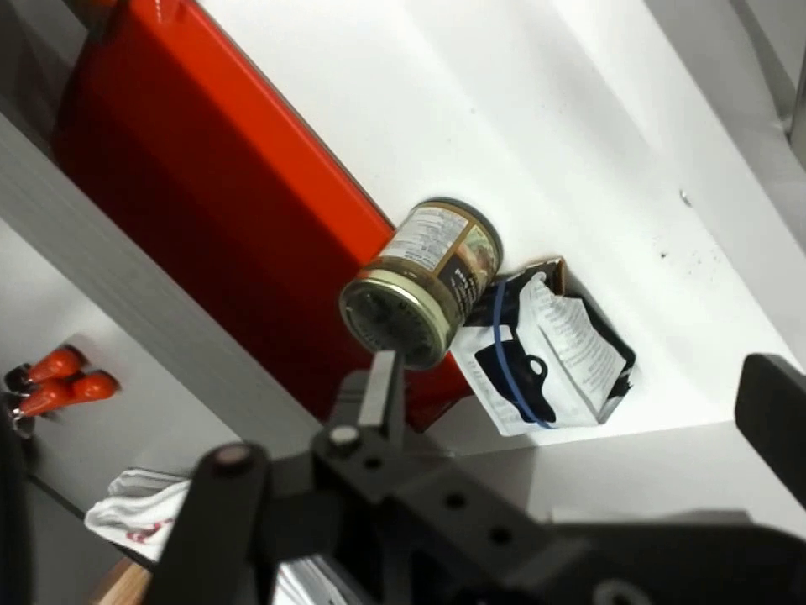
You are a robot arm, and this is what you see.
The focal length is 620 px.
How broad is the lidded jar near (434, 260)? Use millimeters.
Around 65 millimeters.
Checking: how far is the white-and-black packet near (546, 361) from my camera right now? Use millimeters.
Around 377 millimeters.
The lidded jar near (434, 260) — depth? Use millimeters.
Around 362 millimeters.
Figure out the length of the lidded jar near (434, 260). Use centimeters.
Around 11.1 centimeters.
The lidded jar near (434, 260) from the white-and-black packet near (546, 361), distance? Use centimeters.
Around 9.3 centimeters.
